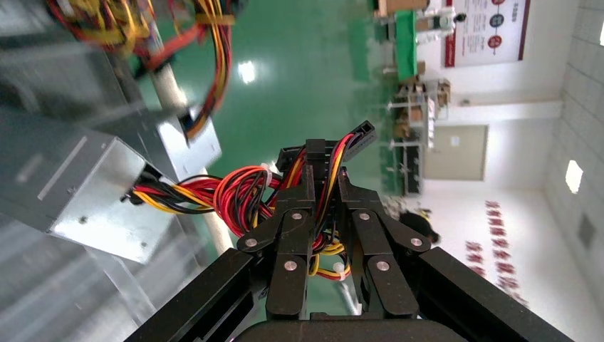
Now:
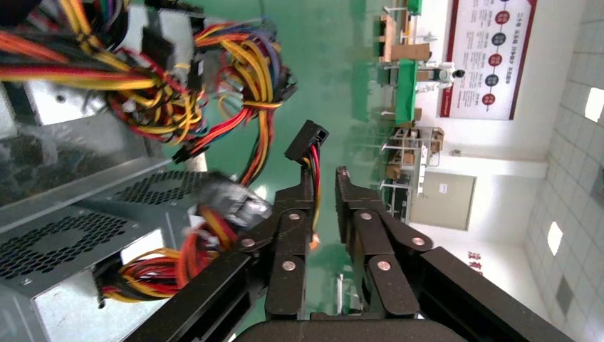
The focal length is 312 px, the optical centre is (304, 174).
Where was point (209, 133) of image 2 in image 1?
[163, 51]
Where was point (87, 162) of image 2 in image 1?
[69, 108]
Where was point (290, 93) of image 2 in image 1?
[242, 12]
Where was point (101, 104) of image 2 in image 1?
[46, 16]
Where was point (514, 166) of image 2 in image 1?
[527, 108]
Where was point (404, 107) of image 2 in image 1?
[406, 63]
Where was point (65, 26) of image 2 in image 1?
out of view
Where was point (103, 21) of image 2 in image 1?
out of view
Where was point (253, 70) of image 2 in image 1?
out of view
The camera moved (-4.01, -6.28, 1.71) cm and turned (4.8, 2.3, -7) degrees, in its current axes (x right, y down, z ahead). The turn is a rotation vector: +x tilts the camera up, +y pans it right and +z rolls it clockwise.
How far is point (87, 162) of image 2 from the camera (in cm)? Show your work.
In image 1: (69, 108)
Lens distortion: small
Without the rotation = (69, 108) rotated by (-4.8, -2.3, 7) degrees = (62, 104)
Shift in y = 104 - 162 = -58 px
Pixels from centre = 104 - 174 = -70 px
Depth = (focal length * move down - pixels from centre * move ahead) / shift = (312 * (-6.28) - (-70) * 1.71) / (-58) = (-1959.36 - (-119.7)) / (-58) = -1839.66 / (-58) = 31.7 cm
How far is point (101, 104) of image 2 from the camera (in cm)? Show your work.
In image 1: (46, 16)
Lens distortion: small
Without the rotation = (46, 16) rotated by (-4.8, -2.3, 7) degrees = (56, 13)
Shift in y = 13 - 104 = -91 px
Pixels from centre = 13 - 174 = -161 px
Depth = (focal length * move down - pixels from centre * move ahead) / shift = (312 * (-6.28) - (-161) * 1.71) / (-91) = (-1959.36 - (-275.31)) / (-91) = -1684.05 / (-91) = 18.5 cm
